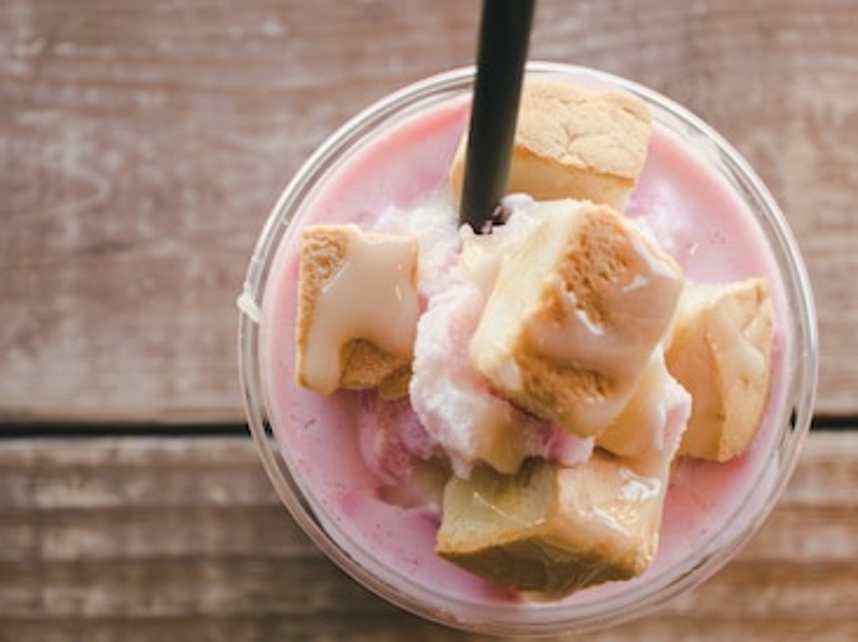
What is the distance between the toasted marshmallow at 575,317 and the pink drink at 327,425, measured point to point? Give it in mm. Just the number.
74

Could you estimate how far the pink drink at 327,425 is from the camera? Give it in mm. Just the number.
394

The toasted marshmallow at 575,317 closer than 500 mm to the lens? Return a boolean.
true

Estimate depth: the spot at 322,329. Give it in mm. Just the number.
366

Are the camera and the spot at 289,132 separated by more than 900 mm? Return a boolean.
false

The spot at 322,329 is how far from the spot at 378,24? Give it in mm. Just the number.
113

